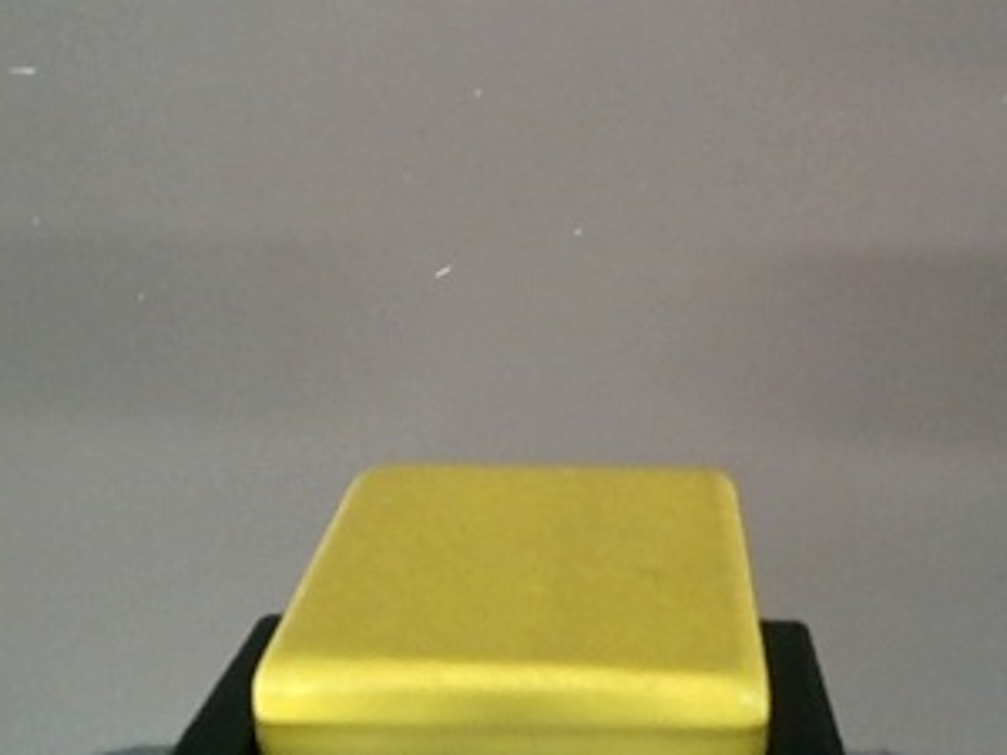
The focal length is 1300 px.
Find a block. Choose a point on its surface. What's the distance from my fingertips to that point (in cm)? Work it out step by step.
Where the fingertips would meet: pixel (540, 692), depth: about 16.4 cm
Block: pixel (515, 652), depth: about 12.7 cm
Forward = object depth - fingertip depth = 12.7 - 16.4 = -3.7 cm
Right of the fingertips: about 0.0 cm
Down from the fingertips: about -1.7 cm
Distance = sqrt(forward^2 + right^2 + down^2) = sqrt((-3.7)^2 + 0.0^2 + (-1.7)^2) = 4.1 cm
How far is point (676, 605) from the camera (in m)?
0.136
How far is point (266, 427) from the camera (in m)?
0.382
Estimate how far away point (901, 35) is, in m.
0.333
